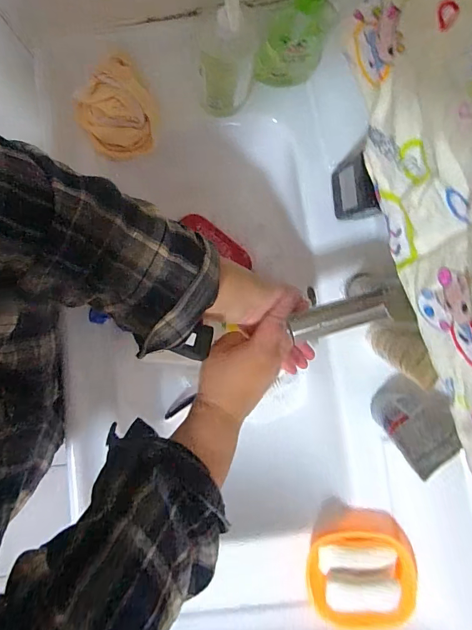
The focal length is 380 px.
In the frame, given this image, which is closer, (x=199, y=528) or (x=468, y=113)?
(x=468, y=113)

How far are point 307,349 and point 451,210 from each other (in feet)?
1.164

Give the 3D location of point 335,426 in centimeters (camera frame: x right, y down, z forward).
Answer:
(13.3, 14.0, 61.0)

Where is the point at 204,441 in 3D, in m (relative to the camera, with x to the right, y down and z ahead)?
(-0.034, 0.108, 0.389)

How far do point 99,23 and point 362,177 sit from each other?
41.5cm

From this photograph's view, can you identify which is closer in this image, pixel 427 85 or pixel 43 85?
pixel 427 85

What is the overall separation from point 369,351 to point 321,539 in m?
0.240

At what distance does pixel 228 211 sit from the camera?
621 mm

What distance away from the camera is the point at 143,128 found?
473 millimetres

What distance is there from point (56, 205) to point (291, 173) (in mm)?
379

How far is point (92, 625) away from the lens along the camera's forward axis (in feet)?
0.952

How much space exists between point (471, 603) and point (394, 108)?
1.928 feet

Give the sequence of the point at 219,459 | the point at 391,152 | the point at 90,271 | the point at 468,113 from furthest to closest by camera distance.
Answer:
the point at 219,459, the point at 90,271, the point at 391,152, the point at 468,113

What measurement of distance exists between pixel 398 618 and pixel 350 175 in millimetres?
511

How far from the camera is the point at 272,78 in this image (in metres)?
0.476

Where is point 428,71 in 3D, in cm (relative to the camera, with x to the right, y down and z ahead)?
(9.9, -12.6, 18.2)

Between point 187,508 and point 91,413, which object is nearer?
point 187,508

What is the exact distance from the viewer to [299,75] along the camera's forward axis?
470mm

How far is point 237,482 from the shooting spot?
0.594m

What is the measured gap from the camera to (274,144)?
52.1cm

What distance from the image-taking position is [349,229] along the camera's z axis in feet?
1.756

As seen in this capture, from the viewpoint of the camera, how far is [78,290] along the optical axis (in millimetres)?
316

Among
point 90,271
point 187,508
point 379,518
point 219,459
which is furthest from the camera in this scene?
point 379,518
